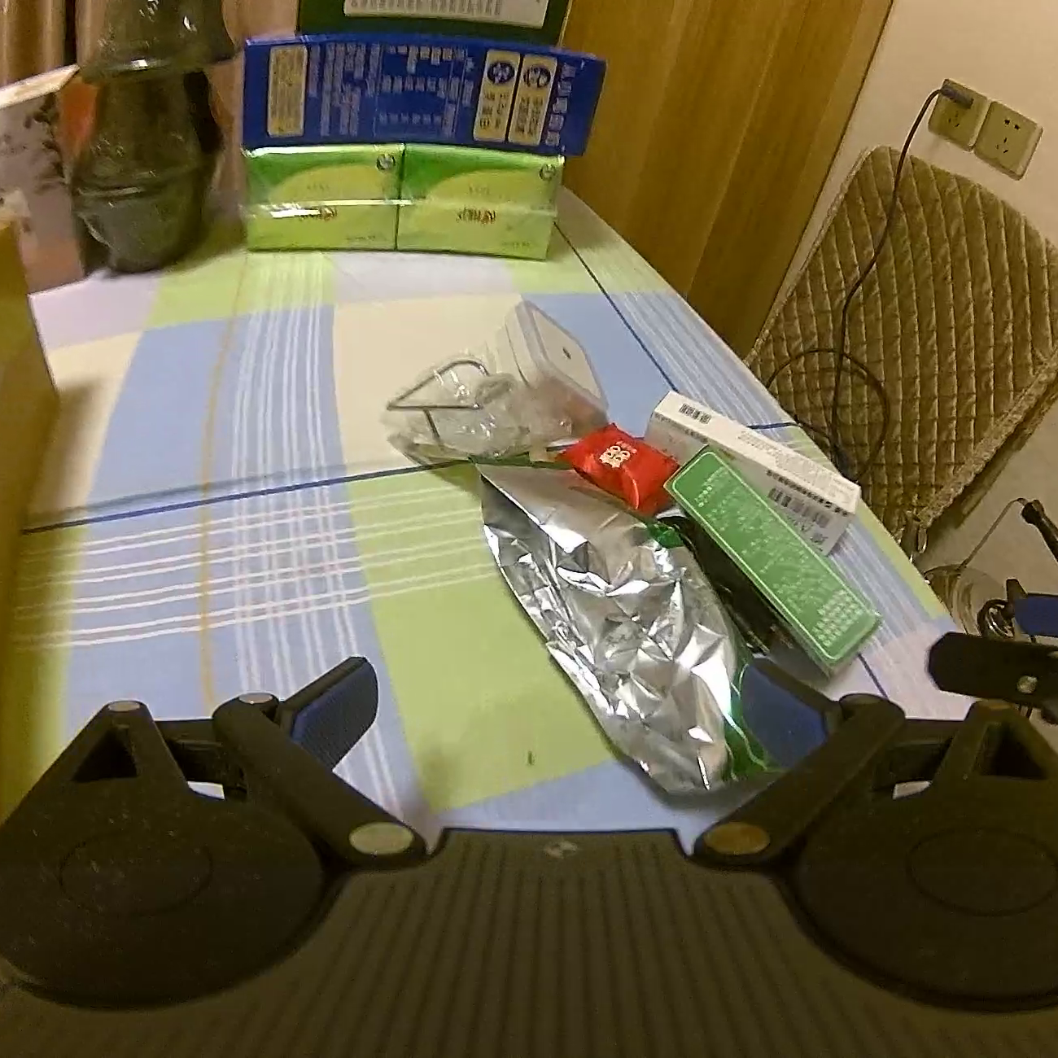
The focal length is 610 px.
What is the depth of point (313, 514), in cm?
27.8
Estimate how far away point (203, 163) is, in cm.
35.9
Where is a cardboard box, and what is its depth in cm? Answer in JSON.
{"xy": [515, 19], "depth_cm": 34.2}
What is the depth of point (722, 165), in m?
0.730
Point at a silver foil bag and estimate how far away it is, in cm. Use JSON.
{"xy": [628, 615], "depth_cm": 23.7}
